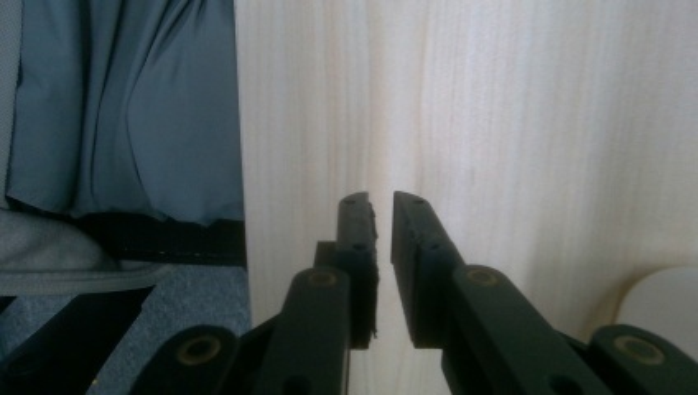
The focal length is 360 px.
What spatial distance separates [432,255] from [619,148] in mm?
124

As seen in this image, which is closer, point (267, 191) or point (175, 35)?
point (267, 191)

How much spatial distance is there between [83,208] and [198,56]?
0.148 meters

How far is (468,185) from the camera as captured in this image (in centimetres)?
15.0

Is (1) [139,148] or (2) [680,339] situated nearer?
(2) [680,339]

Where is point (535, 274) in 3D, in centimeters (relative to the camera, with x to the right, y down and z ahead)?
(8.4, 3.4, 15.9)

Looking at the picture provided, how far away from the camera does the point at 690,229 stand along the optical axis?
15.4cm

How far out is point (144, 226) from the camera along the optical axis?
30.4 centimetres

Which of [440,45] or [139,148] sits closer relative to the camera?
[440,45]

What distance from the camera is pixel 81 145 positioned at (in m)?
0.221

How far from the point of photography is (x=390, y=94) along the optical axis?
143 millimetres

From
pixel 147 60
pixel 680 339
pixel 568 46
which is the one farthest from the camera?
pixel 147 60

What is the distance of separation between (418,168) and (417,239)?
0.243 ft

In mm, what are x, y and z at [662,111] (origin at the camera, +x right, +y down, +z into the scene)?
(127, -35, 143)

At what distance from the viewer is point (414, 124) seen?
14.5 cm

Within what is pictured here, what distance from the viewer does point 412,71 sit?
14.0 centimetres

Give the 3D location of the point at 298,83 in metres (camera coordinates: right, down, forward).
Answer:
(-0.020, -0.045, 0.142)

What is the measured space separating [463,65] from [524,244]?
81 millimetres

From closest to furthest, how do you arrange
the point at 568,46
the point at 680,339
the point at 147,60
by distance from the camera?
the point at 680,339 → the point at 568,46 → the point at 147,60

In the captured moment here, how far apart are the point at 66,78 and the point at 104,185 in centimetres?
6.7

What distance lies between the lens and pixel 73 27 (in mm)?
192

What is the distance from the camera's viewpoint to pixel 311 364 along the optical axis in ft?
0.164

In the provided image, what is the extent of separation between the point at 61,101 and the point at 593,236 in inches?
11.23
